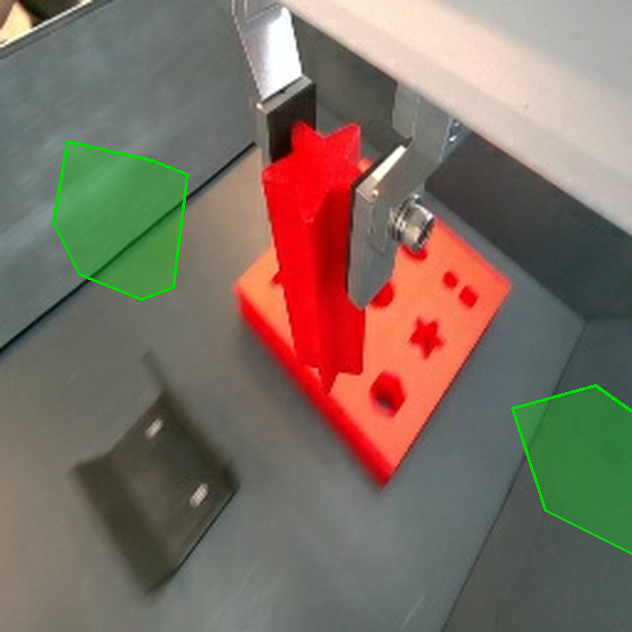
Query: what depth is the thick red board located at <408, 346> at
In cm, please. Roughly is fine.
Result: 42
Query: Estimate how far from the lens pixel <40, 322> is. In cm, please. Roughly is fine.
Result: 47
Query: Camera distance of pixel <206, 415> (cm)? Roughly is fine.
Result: 43
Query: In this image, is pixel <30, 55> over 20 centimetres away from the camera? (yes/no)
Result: Yes.
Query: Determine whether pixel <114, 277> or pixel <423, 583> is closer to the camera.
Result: pixel <423, 583>
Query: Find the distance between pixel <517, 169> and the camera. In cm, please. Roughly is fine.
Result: 47
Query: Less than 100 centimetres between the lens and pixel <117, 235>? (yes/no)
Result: Yes.
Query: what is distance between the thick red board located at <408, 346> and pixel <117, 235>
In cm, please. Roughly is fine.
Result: 39
